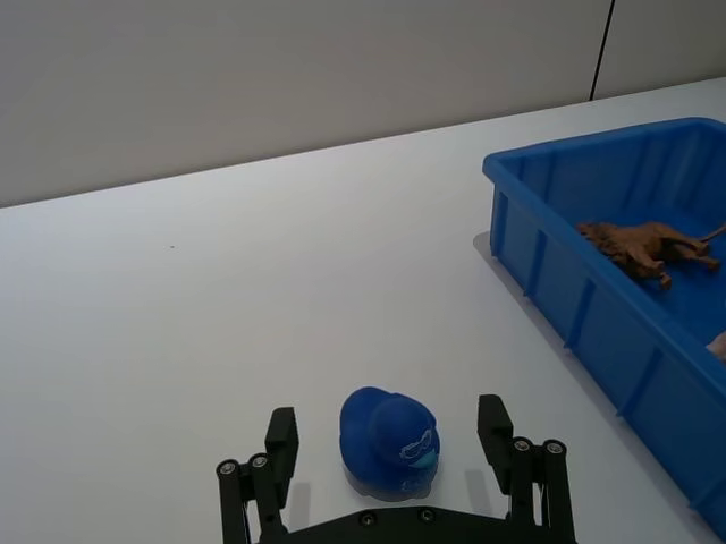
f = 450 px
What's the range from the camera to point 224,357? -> Looks like 26.5 cm.
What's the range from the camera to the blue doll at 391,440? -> Looks like 17.8 cm.
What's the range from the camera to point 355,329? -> Looks like 27.5 cm.
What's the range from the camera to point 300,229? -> Looks like 35.4 cm.
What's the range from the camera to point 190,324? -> Looks like 28.6 cm.
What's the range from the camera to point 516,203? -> Looks like 25.8 cm.
